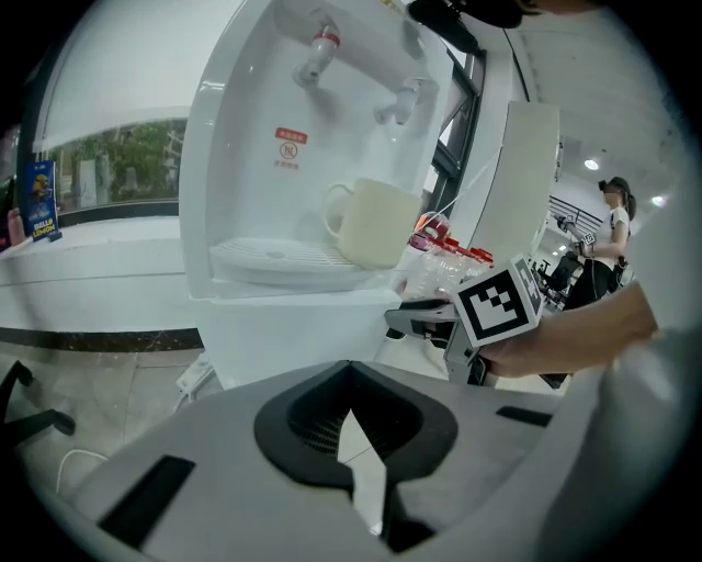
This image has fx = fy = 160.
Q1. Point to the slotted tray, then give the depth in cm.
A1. (x=274, y=259), 15.3 centimetres

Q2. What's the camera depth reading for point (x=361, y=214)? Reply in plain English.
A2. The camera sees point (x=361, y=214) at a depth of 16.6 centimetres.

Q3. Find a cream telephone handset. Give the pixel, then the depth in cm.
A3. I can't answer that: there isn't a cream telephone handset in the photo.

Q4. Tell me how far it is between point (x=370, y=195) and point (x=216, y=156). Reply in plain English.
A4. A straight line from point (x=370, y=195) to point (x=216, y=156) would be 15.0 centimetres long.

